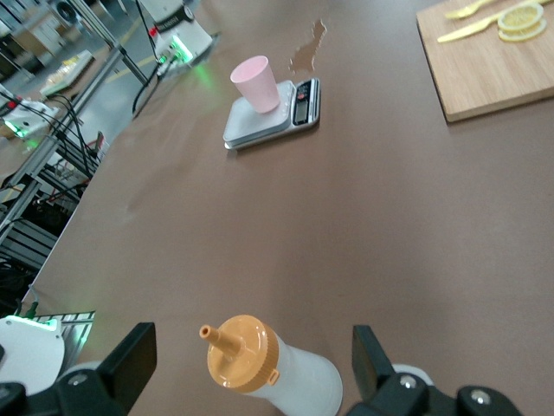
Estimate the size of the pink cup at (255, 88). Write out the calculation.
Real span ≈ 10.2 cm
Edges: (246, 60), (263, 112)
Span in pixels = √((263 - 246)² + (112 - 60)²) = 55 px
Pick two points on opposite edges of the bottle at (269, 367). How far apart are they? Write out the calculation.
Real span ≈ 4.3 cm
Edges: (257, 396), (282, 341)
Span in pixels = √((282 - 257)² + (396 - 341)²) = 60 px
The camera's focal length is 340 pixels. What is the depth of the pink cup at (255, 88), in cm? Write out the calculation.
Depth = focal length × real span / span in pixels = 340 × 10.2 / 55 = 63.1 cm
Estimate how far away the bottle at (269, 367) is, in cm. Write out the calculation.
Depth = focal length × real span / span in pixels = 340 × 4.3 / 60 = 24.4 cm
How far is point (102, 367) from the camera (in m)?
0.11
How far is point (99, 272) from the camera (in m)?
0.66
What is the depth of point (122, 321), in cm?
54.9
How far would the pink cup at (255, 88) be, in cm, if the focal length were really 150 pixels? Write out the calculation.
Depth = focal length × real span / span in pixels = 150 × 10.2 / 55 = 27.8 cm
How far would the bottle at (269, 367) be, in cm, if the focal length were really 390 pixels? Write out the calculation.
Depth = focal length × real span / span in pixels = 390 × 4.3 / 60 = 27.9 cm
